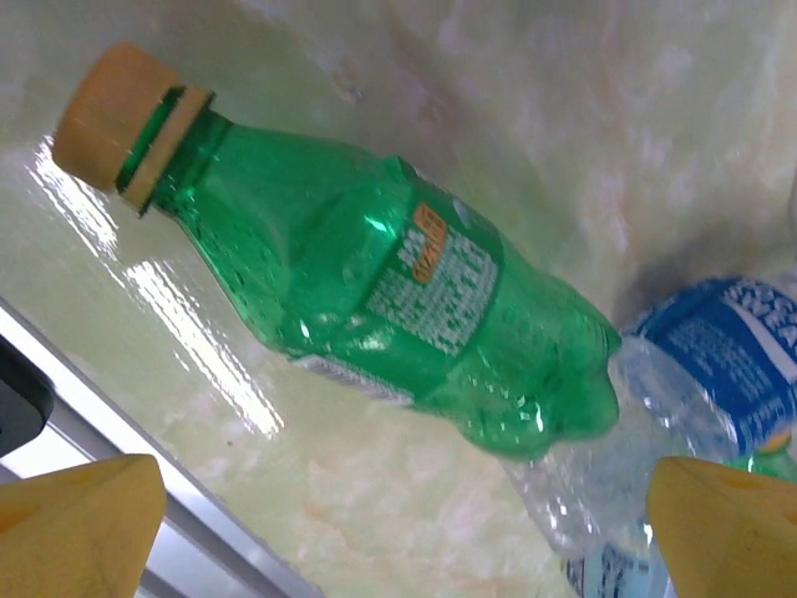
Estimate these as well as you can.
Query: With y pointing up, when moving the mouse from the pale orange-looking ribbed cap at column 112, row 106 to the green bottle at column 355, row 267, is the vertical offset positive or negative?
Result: negative
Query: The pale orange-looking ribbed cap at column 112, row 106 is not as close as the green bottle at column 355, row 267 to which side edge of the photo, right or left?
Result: right
